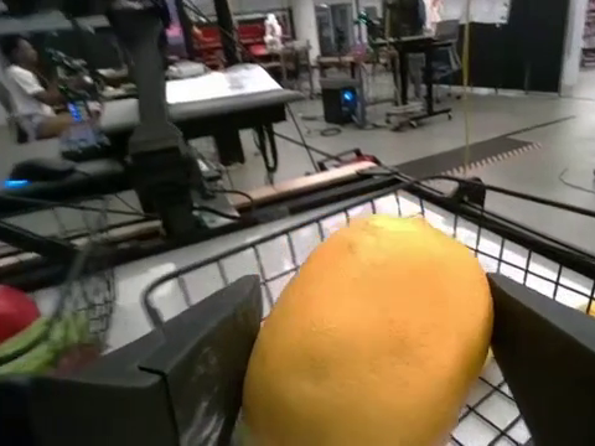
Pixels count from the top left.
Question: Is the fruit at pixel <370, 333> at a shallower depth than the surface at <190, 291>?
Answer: Yes.

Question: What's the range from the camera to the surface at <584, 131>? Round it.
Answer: Around 383cm.

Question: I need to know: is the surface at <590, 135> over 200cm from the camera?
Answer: Yes.

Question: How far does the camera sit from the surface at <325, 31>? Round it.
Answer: Around 514cm.

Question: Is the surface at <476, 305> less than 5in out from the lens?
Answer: Yes.

